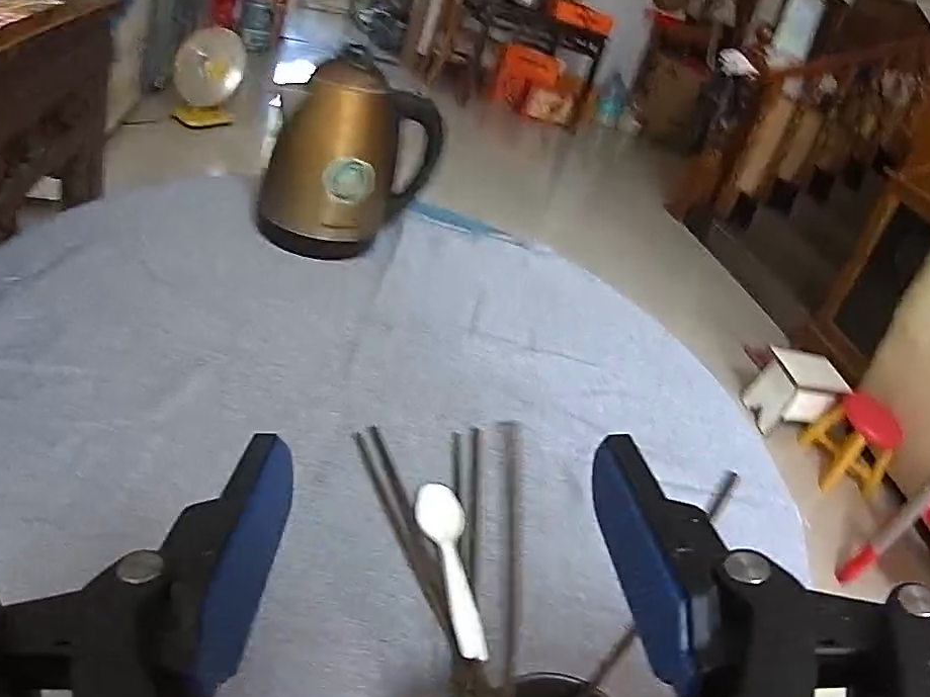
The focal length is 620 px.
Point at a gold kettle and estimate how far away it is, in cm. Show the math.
Pixel: (343, 155)
Opposite edges: (286, 250), (395, 88)
Size in the image = sqrt((395 - 286)**2 + (250 - 88)**2) = 195 px
True size ~ 22.0 cm
Distance from the camera = focal length * true size / size in the image = 620 * 22.0 / 195 = 69.9 cm
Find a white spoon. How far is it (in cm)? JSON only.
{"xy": [454, 570], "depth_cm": 39.8}
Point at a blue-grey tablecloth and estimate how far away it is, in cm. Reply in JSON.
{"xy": [114, 384], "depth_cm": 44.6}
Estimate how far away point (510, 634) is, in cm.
36.2
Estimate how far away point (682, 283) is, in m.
2.544
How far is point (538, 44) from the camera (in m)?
4.172
